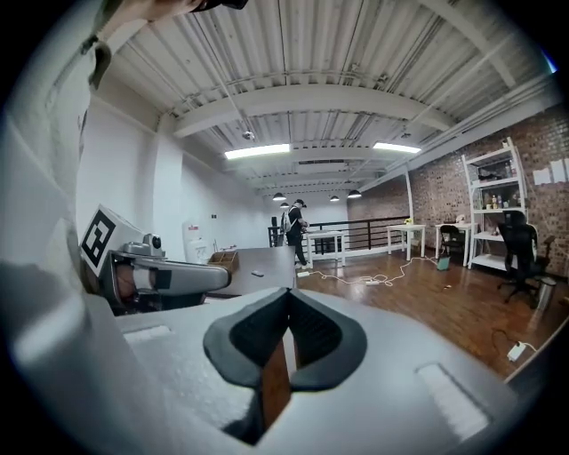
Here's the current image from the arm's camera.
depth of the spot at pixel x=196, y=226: 213 cm
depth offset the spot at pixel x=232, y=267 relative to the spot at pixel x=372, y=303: -50 cm
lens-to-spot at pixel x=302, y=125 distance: 231 cm
